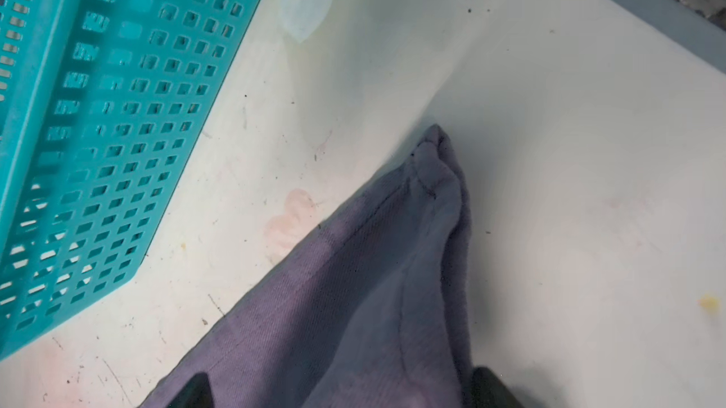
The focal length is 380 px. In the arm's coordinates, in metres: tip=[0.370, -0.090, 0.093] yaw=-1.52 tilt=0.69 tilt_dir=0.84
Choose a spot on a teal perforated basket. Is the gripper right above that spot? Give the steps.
Teal perforated basket: at (80, 53)
Spot straight below the gripper: (427, 290)
Error right in the image ~ -0.093 m
Error up in the image ~ 0.087 m
Image right, in the arm's axes = (cos(yaw), sin(yaw)) = (cos(-1.52), sin(-1.52)) = (0.051, -0.999)
Image up, in the arm's axes = (-sin(yaw), cos(yaw)) = (0.999, 0.051)
Move = error right * image right + error up * image up = -0.093 * (0.051, -0.999) + 0.087 * (0.999, 0.051) = (0.082, 0.097) m
Goal = tip + move = (0.370, -0.090) + (0.082, 0.097) = (0.452, 0.007) m
Length of the move = sqrt(0.082**2 + 0.097**2) = 0.127 m
Lined up (within 0.02 m)? 0.127 >= 0.02, so no
